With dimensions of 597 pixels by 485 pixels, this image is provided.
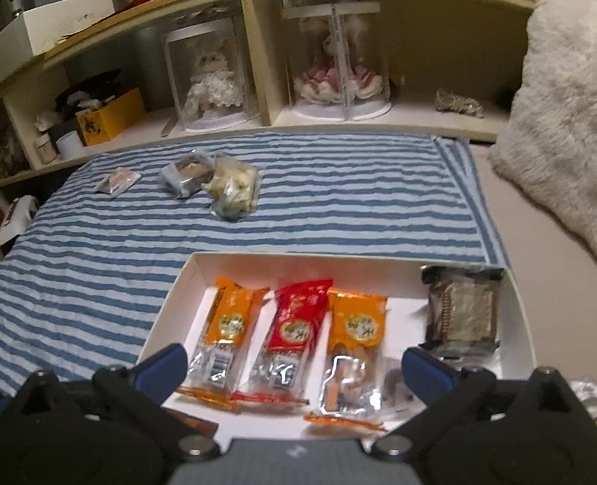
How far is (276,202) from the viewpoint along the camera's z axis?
43.7 cm

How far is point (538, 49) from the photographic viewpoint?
0.331 meters

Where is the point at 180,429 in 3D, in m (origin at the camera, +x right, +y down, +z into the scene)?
(-0.025, 0.038, 0.058)

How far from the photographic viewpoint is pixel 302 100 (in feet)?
1.970

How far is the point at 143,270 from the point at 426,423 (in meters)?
0.385

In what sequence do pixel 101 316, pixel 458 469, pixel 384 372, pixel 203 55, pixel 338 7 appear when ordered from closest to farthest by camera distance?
pixel 458 469 < pixel 384 372 < pixel 101 316 < pixel 338 7 < pixel 203 55

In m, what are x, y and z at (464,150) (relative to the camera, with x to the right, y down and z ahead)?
(0.270, -0.156, 0.486)

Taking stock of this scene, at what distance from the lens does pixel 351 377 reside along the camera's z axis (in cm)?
23.8

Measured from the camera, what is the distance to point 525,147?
1.276 ft

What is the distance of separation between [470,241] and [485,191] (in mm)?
135

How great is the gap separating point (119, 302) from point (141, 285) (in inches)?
1.33

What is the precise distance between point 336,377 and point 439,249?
0.196m

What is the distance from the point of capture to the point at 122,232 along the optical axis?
0.432m

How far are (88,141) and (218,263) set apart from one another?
0.661 metres

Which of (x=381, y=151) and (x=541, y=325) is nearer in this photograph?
(x=541, y=325)

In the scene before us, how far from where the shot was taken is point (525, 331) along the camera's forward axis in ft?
0.724

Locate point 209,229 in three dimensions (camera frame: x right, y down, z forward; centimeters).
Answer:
(-11.4, -1.8, 41.8)

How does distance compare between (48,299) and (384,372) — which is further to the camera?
(48,299)

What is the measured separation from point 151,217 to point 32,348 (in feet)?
0.810

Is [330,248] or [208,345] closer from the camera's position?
[208,345]

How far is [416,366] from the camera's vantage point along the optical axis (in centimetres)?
11.1

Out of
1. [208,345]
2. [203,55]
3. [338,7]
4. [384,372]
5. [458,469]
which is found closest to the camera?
[458,469]

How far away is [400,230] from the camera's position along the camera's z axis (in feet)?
1.232
